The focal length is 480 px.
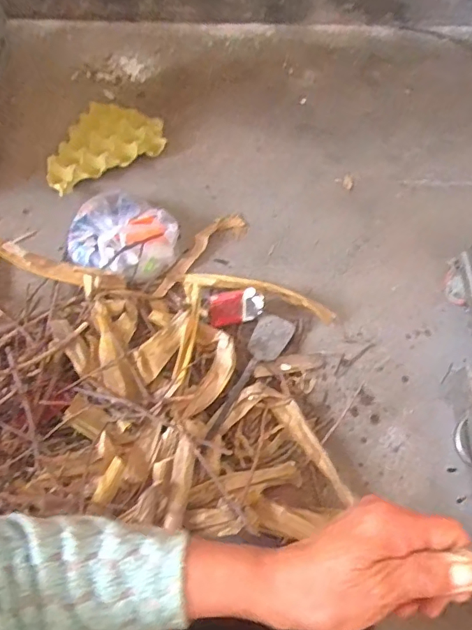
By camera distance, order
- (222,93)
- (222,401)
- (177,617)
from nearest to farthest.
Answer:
(177,617) → (222,401) → (222,93)

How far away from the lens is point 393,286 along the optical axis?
3.045 feet

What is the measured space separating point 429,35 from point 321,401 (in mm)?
963

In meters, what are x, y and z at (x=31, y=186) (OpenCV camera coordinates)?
(-0.383, -0.240, 0.907)

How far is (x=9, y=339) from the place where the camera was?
783 mm

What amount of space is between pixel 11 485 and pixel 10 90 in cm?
72.7

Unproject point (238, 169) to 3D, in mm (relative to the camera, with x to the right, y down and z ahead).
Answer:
(5, -301, 1002)

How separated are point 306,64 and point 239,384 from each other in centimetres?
80.1

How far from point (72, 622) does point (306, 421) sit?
0.562m

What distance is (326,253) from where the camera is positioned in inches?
37.48

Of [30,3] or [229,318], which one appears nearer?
[229,318]

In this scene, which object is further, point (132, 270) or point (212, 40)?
point (212, 40)

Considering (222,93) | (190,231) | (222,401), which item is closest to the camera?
(222,401)

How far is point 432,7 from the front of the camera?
46.56 inches

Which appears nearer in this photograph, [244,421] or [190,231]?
[244,421]

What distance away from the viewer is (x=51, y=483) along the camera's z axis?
0.675 meters

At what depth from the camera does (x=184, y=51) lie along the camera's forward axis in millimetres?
1104

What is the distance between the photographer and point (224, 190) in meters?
0.985

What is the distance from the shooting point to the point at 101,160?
0.932m

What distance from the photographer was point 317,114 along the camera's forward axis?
1.072 m

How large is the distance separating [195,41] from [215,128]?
0.252 metres

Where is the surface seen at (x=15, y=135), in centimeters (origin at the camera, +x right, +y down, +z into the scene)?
(-41.9, -34.1, 91.9)

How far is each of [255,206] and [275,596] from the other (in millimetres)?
798
